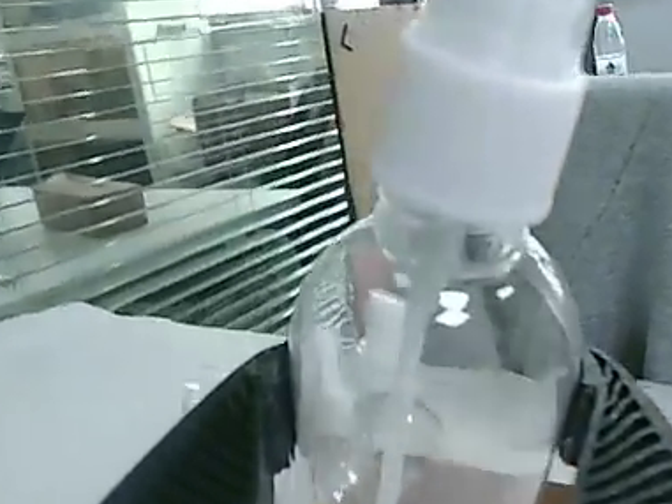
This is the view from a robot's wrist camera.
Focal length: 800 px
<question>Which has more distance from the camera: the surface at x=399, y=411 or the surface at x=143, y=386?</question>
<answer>Looks like the surface at x=143, y=386.</answer>
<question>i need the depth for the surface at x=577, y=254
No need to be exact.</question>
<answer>The surface at x=577, y=254 sits about 49 cm away.</answer>
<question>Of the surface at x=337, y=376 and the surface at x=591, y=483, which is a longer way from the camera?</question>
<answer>The more distant is the surface at x=337, y=376.</answer>
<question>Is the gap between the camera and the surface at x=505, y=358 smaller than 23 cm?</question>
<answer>Yep</answer>
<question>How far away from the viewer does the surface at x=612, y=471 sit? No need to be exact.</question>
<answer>It's about 10 cm away.</answer>
